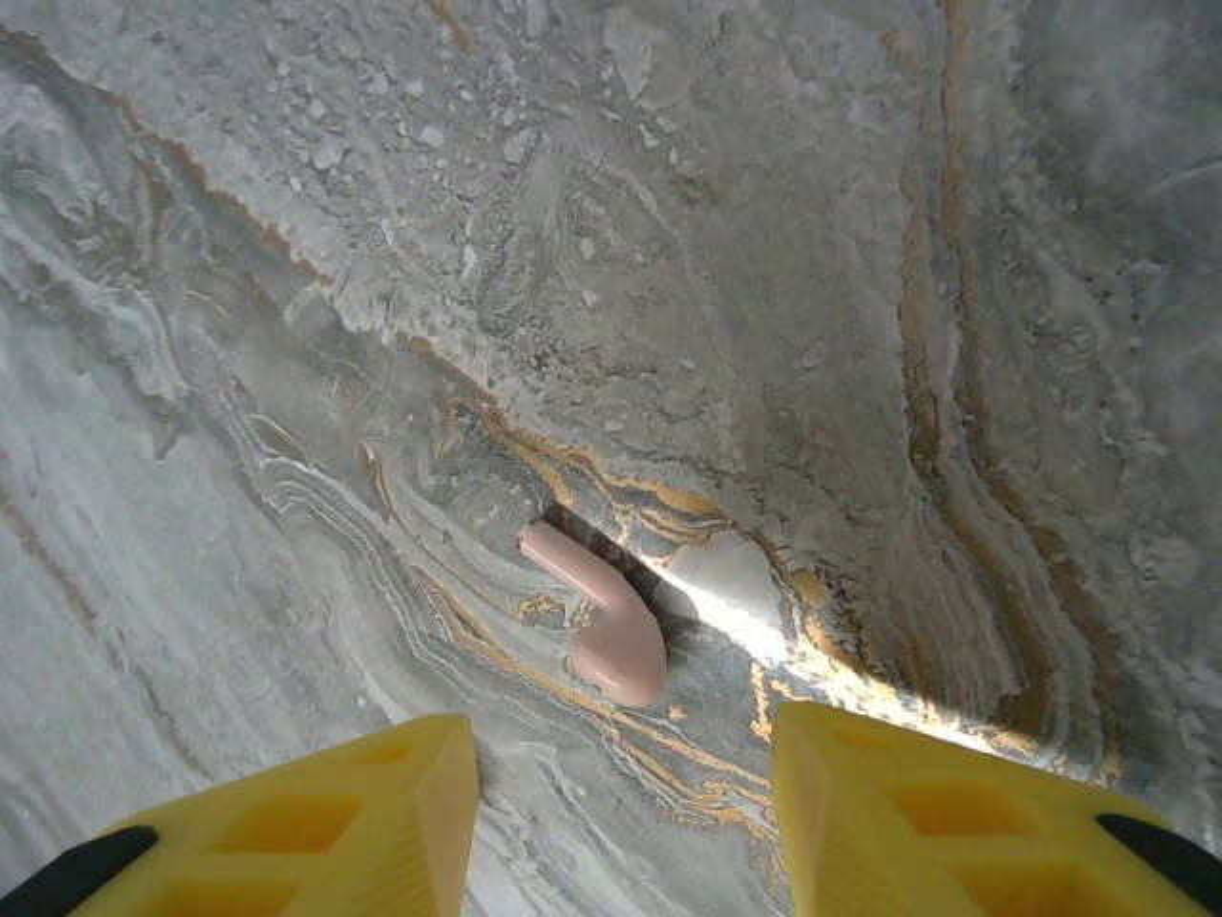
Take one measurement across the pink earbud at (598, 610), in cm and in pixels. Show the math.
True span ≈ 2.9 cm
Endpoints: (569, 537), (638, 706)
Span in the image = √((638 - 569)² + (706 - 537)²) = 183 px
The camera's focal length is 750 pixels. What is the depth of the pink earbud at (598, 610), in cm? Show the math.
Distance from the camera = focal length × true span / span in the image = 750 × 2.9 / 183 = 11.9 cm
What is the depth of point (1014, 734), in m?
0.096
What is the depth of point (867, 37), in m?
0.084
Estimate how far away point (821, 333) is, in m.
0.095
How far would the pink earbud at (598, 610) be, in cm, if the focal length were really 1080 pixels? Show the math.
Distance from the camera = focal length × true span / span in the image = 1080 × 2.9 / 183 = 17.1 cm
